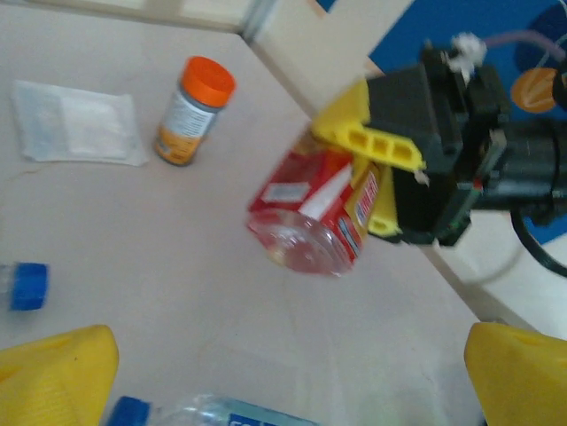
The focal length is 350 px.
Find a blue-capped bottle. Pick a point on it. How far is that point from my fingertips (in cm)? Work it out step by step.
Where the fingertips would meet: pixel (289, 342), depth ≈ 9.4 cm
Blue-capped bottle: pixel (24, 281), depth ≈ 21.2 cm
Ahead = object depth - fingertip depth = 21.2 - 9.4 = 11.8 cm
Right of the fingertips ≈ -16.1 cm
Down from the fingertips ≈ 0.8 cm
Straight-line distance = sqrt(ahead^2 + right^2 + down^2) = sqrt(11.8^2 + (-16.1)^2 + 0.8^2) = 20.0 cm
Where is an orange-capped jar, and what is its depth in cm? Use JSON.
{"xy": [205, 89], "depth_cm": 31.9}
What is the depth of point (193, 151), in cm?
37.7
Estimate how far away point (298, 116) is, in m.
0.607
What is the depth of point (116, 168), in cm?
34.3
